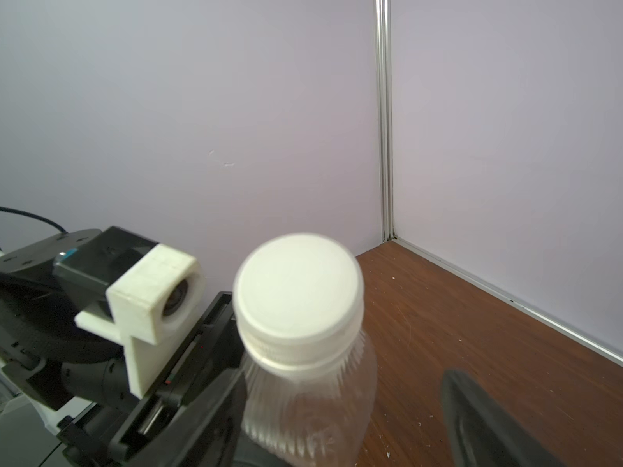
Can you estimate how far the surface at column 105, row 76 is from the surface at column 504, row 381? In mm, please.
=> 854 mm
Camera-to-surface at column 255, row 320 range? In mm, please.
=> 76 mm
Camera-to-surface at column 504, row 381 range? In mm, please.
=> 438 mm
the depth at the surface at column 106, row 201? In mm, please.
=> 533 mm
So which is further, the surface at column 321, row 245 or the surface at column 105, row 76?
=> the surface at column 105, row 76
